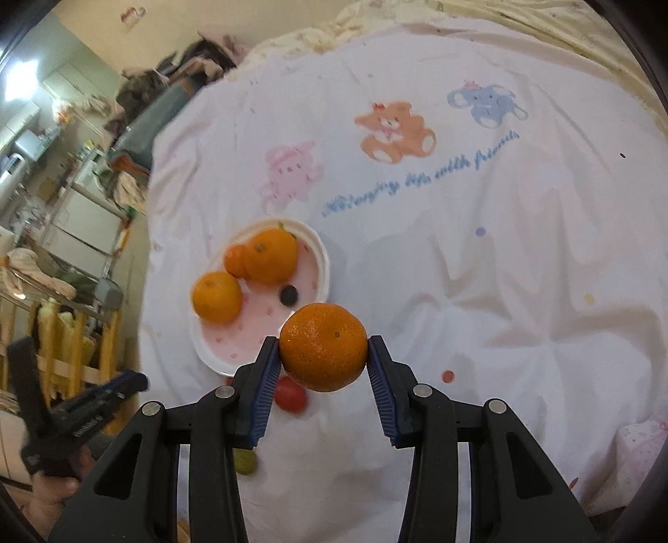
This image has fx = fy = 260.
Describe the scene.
A black two-fingered gripper holds an orange citrus fruit above a white cloth printed with cartoon animals. More orange fruit and a small dark round item sit on a plate, with a red item and a green item lying nearby. A cluttered room is visible at the left, where a hand holds another dark device.
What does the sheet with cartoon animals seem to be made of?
Fabric
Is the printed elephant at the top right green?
No, the printed elephant at the top right is blue-grey.
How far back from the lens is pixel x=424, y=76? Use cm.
32.6 cm
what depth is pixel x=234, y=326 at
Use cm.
29.7 cm
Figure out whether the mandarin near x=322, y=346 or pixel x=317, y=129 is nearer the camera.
the mandarin near x=322, y=346
